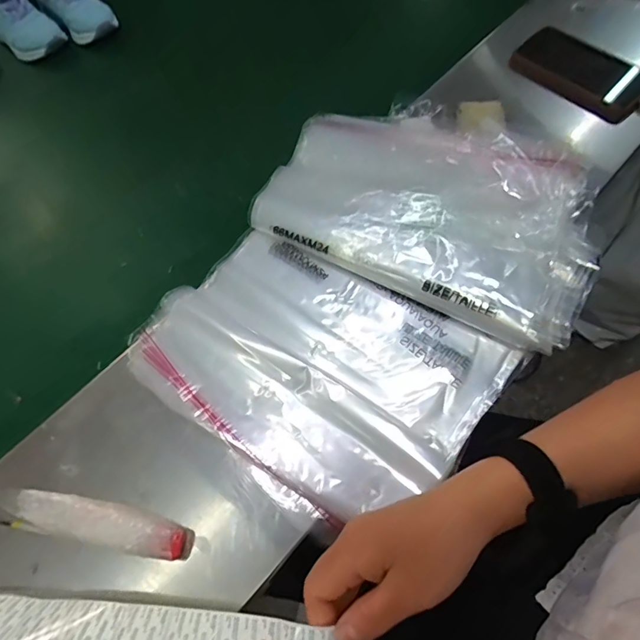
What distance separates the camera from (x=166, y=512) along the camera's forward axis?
0.391m

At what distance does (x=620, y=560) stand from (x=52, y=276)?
2.850 feet

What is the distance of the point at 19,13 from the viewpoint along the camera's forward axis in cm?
67.7

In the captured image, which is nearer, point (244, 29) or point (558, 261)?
point (558, 261)

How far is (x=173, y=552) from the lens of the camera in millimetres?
364

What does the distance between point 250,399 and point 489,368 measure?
0.699 feet

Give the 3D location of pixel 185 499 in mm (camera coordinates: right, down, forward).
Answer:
(-112, 149, 393)

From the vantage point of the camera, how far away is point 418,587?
0.261 metres

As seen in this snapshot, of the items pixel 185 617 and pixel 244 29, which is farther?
pixel 244 29

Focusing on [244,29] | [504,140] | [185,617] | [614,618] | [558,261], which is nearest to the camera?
[614,618]

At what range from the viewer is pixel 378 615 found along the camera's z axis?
265 mm

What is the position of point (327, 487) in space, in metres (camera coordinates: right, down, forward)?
(0.006, 0.136, 0.382)

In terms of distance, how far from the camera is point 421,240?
43.7 centimetres

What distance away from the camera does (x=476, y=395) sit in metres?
0.404

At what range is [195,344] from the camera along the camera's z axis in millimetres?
438

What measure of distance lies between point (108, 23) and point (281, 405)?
25.69 inches

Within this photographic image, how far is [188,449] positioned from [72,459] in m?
0.106

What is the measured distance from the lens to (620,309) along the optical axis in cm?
103.2

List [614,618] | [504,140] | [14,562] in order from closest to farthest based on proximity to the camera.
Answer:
[614,618] → [14,562] → [504,140]

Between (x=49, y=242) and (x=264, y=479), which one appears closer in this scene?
(x=264, y=479)

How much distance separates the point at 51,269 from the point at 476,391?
0.743 metres

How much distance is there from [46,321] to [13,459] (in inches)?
18.53

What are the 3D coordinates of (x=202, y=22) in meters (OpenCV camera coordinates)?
(-0.174, -0.442, 0.703)
